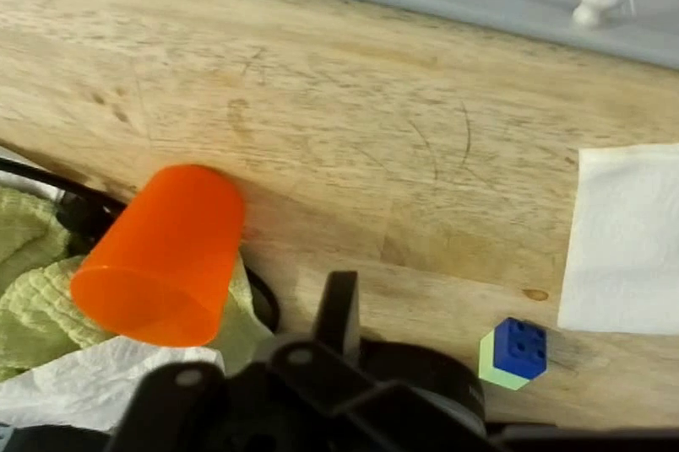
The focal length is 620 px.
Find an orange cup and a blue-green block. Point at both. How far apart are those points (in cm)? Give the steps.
Orange cup: pixel (162, 255), depth ≈ 30.7 cm
Blue-green block: pixel (516, 353), depth ≈ 42.1 cm
Difference in the image plane ≈ 20.8 cm
Depth difference = 42.1 − 30.7 = 11.4 cm
Total distance = √(difference in the image plane² + depth difference²) = √(20.8² + 11.4²) = 23.7 cm
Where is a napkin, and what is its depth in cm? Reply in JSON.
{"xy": [652, 243], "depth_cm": 35.4}
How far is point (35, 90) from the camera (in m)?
0.33
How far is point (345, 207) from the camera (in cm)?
37.1
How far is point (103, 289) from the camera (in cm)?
30.8
